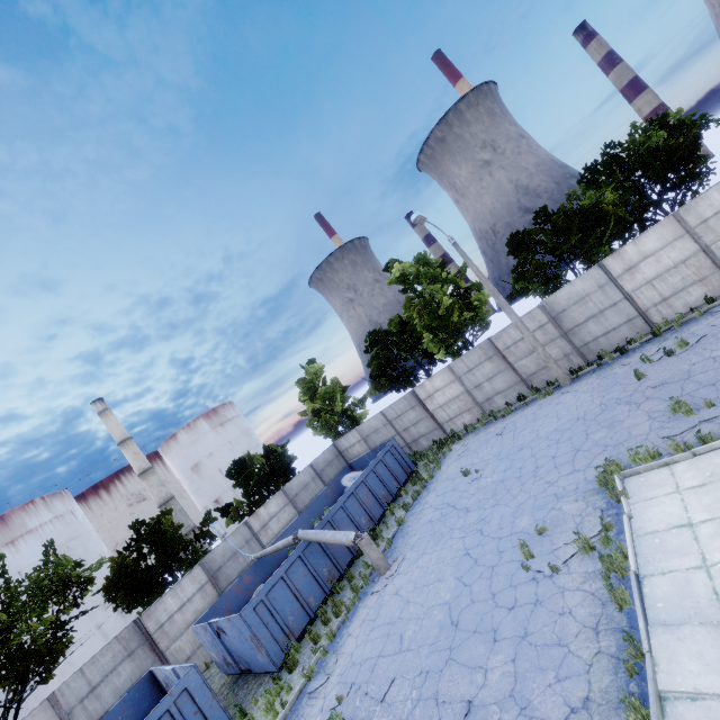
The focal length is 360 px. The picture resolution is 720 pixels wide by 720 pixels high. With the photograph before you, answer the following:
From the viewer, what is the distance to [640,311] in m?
15.5

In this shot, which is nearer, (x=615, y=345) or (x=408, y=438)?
(x=615, y=345)

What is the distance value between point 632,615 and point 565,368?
13.7m

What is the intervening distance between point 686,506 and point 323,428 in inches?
913

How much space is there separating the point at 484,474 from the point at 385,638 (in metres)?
7.03

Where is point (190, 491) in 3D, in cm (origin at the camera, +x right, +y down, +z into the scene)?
(-2518, 1949, 5353)

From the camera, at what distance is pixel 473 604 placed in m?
8.52

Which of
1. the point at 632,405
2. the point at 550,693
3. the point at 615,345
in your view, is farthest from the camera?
the point at 615,345

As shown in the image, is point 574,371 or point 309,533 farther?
point 574,371

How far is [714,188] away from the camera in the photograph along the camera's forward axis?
1334 cm

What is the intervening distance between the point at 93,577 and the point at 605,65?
112 metres

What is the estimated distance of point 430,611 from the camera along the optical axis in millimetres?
9320

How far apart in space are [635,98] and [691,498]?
332 ft

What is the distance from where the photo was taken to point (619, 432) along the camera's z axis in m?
10.7

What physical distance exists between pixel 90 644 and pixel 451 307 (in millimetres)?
45346

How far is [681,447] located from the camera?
8.22m

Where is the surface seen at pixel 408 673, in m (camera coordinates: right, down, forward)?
(1.09, 6.96, 7.99)

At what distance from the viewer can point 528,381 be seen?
18.8m

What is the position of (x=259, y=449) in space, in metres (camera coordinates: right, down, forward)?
(-15.97, 14.18, 57.09)

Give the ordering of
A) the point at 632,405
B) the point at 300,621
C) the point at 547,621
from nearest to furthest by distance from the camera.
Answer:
the point at 547,621 → the point at 632,405 → the point at 300,621

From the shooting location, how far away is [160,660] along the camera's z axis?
1503cm

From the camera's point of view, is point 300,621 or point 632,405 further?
point 300,621

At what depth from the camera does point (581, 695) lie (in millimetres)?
5391
